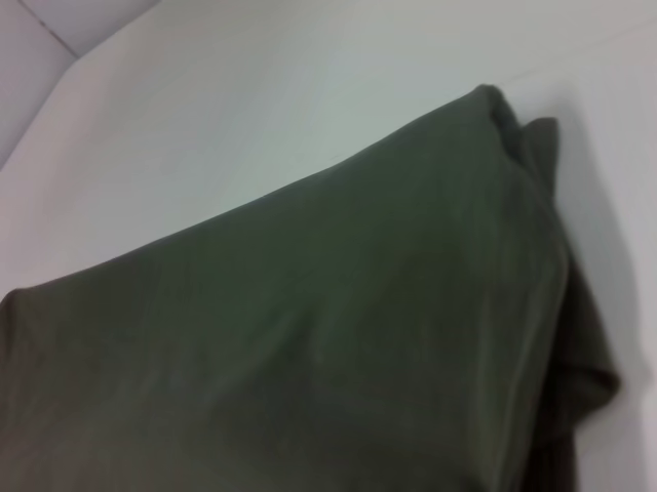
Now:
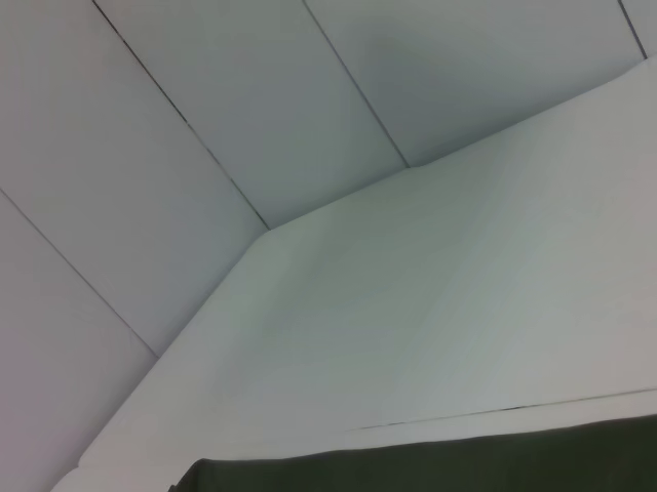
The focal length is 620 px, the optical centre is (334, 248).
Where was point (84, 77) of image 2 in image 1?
out of view
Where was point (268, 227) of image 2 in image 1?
[76, 55]
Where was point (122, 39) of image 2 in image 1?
out of view
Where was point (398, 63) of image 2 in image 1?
out of view
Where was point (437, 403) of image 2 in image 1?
[260, 174]
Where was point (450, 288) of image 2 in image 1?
[268, 66]
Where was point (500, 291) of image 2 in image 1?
[318, 55]
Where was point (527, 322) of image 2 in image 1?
[344, 76]
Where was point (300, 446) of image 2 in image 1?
[124, 253]
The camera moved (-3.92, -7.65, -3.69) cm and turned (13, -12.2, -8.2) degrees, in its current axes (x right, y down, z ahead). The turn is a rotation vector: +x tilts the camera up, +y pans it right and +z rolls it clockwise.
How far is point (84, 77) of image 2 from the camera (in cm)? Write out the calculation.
Match in image 1: out of view, so can't triangulate
Depth: about 107.3 cm
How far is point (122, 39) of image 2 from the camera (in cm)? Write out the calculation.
Match in image 1: out of view, so can't triangulate
Depth: about 113.8 cm
